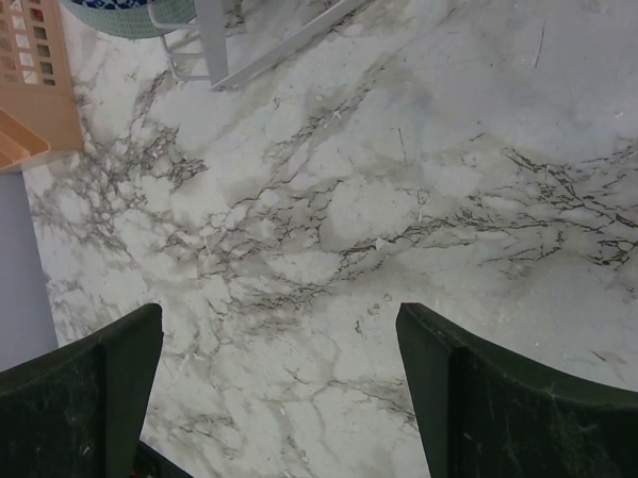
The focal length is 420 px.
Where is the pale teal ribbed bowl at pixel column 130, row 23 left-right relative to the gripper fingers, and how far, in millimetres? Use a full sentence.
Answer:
The side offset from the fingertips to the pale teal ribbed bowl at pixel column 130, row 23 works out to 92mm to the left.
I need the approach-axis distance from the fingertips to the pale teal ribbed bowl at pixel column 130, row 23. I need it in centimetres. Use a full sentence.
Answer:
The axial distance from the jaws to the pale teal ribbed bowl at pixel column 130, row 23 is 18.8cm.
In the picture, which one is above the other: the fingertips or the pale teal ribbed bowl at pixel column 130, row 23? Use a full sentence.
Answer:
In the picture, the pale teal ribbed bowl at pixel column 130, row 23 is above the fingertips.
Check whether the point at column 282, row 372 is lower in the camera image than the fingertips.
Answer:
Yes.
